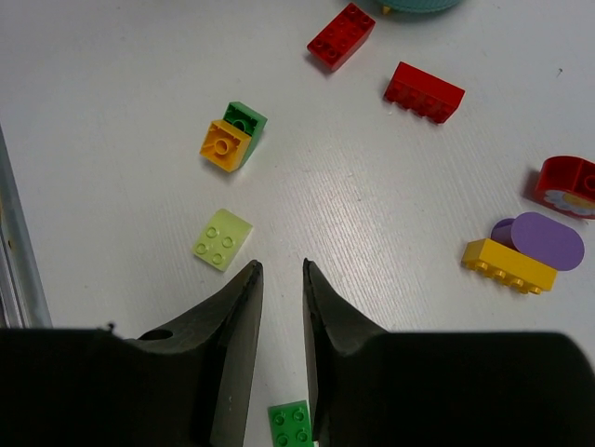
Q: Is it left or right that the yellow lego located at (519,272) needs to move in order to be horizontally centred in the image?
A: left
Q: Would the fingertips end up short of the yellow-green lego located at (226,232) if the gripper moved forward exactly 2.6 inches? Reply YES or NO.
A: YES
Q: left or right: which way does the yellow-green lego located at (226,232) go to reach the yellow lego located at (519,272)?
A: right
